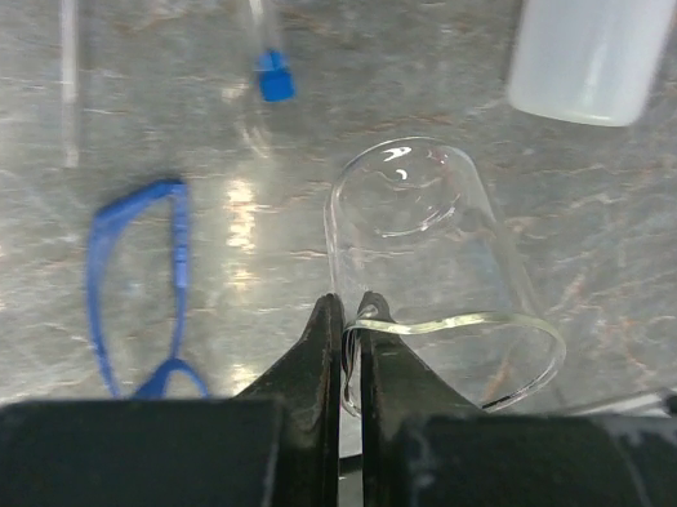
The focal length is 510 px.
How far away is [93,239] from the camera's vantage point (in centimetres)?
20.6

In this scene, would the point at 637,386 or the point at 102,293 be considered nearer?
the point at 102,293

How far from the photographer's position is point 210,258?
8.98 inches

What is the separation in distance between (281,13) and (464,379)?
24.0 centimetres

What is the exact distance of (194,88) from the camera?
0.641ft

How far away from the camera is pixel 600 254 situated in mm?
319

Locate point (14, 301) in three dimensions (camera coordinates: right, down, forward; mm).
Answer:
(-130, 19, 207)

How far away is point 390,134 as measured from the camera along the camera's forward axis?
0.23 metres

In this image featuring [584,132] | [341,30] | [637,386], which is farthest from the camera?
[637,386]

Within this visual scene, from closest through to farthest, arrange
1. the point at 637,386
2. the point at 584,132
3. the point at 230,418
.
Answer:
the point at 230,418
the point at 584,132
the point at 637,386

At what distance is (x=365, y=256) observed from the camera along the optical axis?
255 millimetres

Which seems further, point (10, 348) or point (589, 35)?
point (10, 348)

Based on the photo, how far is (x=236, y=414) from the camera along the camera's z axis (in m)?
0.04

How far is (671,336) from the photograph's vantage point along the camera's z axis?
0.39 metres

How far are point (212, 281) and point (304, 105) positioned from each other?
89 millimetres

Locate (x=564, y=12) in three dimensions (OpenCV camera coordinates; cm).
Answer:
(8.8, -9.4, 19.1)

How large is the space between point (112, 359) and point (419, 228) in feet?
0.52

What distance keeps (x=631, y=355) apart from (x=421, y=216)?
246mm

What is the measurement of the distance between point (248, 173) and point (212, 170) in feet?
0.05

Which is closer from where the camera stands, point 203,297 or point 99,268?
point 99,268

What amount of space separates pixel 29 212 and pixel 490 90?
0.21m

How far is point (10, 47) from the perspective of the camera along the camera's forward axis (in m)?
0.17

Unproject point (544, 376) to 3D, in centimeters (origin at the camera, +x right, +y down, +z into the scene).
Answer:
(14.6, 8.6, 35.1)
